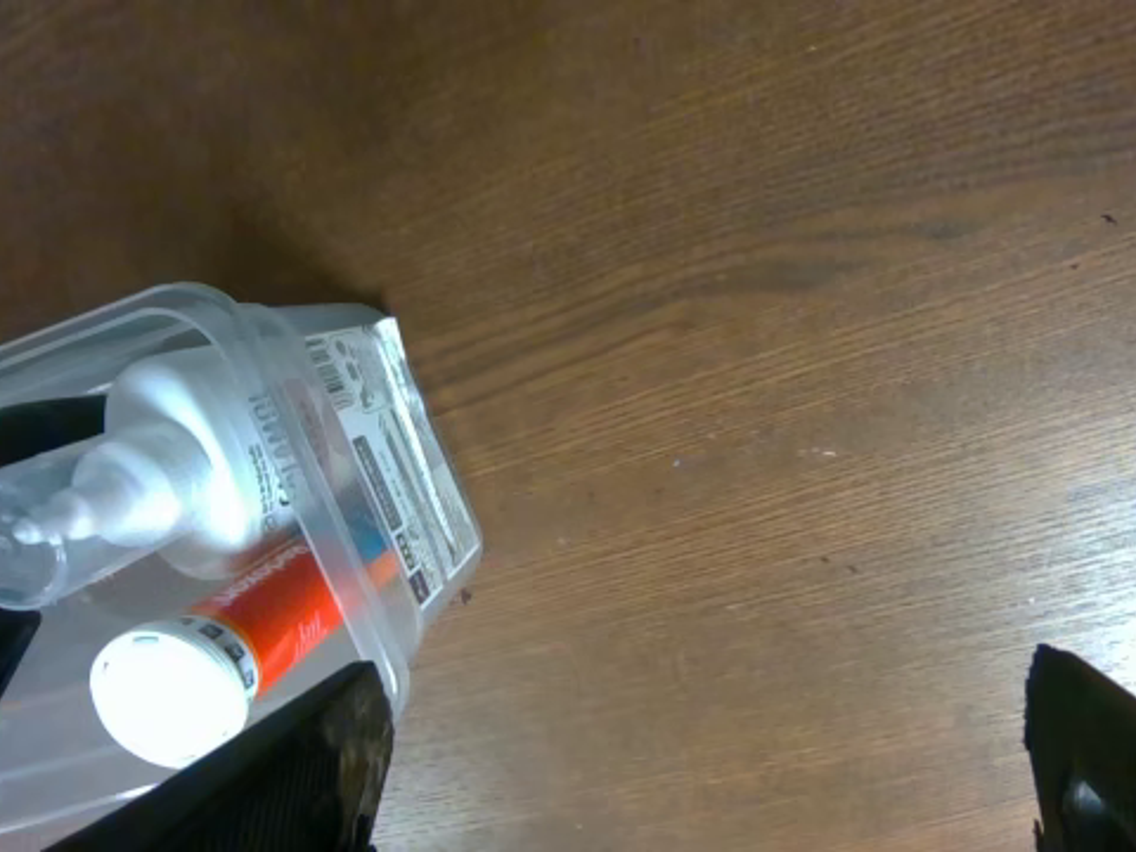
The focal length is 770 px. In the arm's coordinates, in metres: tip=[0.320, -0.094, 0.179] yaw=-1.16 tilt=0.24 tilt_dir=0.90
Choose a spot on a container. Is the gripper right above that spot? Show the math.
Container: pixel (55, 777)
Spot straight below the gripper: (741, 410)
Offset right in the picture ≈ -0.323 m
Offset up in the picture ≈ -0.190 m
Picture right, in the arm's axes = (cos(yaw), sin(yaw)) = (cos(-1.16), sin(-1.16)) = (0.399, -0.917)
Picture up, in the arm's axes = (-sin(yaw), cos(yaw)) = (0.917, 0.399)
Move = offset right · picture right + offset up · picture up = -0.323 · (0.399, -0.917) + (-0.190) · (0.917, 0.399) = (-0.303, 0.220) m
Target = tip + move = (0.320, -0.094) + (-0.303, 0.220) = (0.017, 0.126) m
Distance to move = √((-0.303)² + 0.220²) = 0.374 m
Lined up (within 0.02 m)? 0.374 ≥ 0.02, so no
